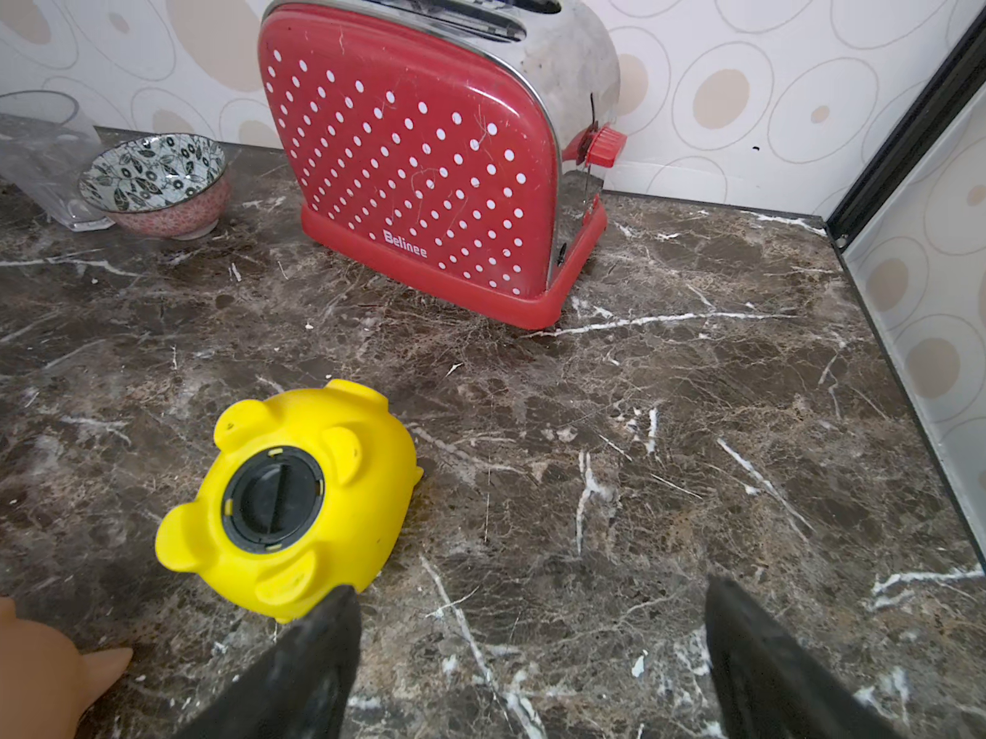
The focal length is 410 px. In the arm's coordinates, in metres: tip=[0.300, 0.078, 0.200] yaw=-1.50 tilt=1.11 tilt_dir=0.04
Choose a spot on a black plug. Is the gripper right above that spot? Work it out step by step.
Black plug: pixel (272, 497)
Spot straight below the gripper: (514, 663)
Gap right in the image ≈ -0.121 m
Gap up in the image ≈ 0.057 m
Image right, in the arm's axes = (cos(yaw), sin(yaw)) = (cos(-1.50), sin(-1.50)) = (0.071, -0.997)
Image up, in the arm's axes = (-sin(yaw), cos(yaw)) = (0.997, 0.071)
Move = gap right · image right + gap up · image up = -0.121 · (0.071, -0.997) + 0.057 · (0.997, 0.071) = (0.048, 0.125) m
New position = tip + move = (0.300, 0.078) + (0.048, 0.125) = (0.348, 0.203) m
Length of the move = √(0.048² + 0.125²) = 0.134 m
Lined up (within 0.02 m)? 0.134 ≥ 0.02, so no
